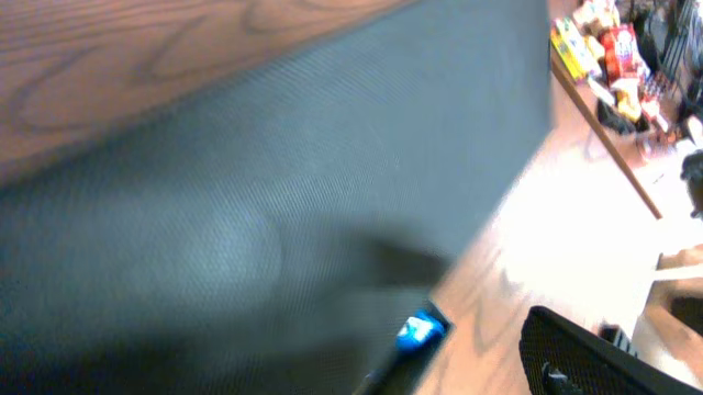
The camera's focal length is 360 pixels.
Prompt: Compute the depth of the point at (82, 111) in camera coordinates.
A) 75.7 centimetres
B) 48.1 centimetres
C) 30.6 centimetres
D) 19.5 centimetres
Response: C

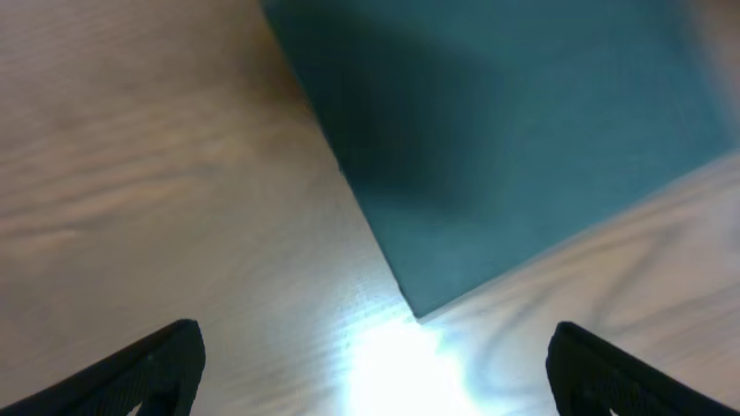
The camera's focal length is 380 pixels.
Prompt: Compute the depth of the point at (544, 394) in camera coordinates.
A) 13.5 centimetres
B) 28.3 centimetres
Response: B

